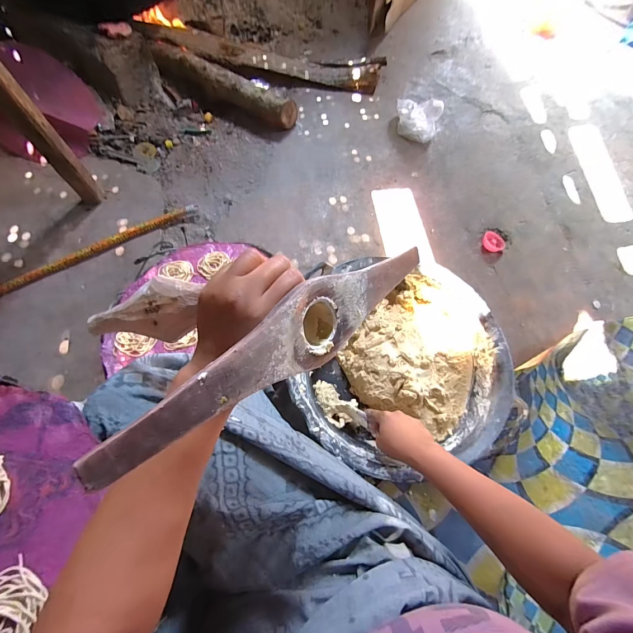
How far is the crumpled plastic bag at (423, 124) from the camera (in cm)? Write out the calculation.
Edge pixels: (396, 109), (444, 109)
Actual size ≈ 15.0 cm
Size in the image = 444 - 396 = 48 px
Focal length ≈ 320 px
Depth = focal length × actual size / size in the image = 320 × 15.0 / 48 = 100.0 cm
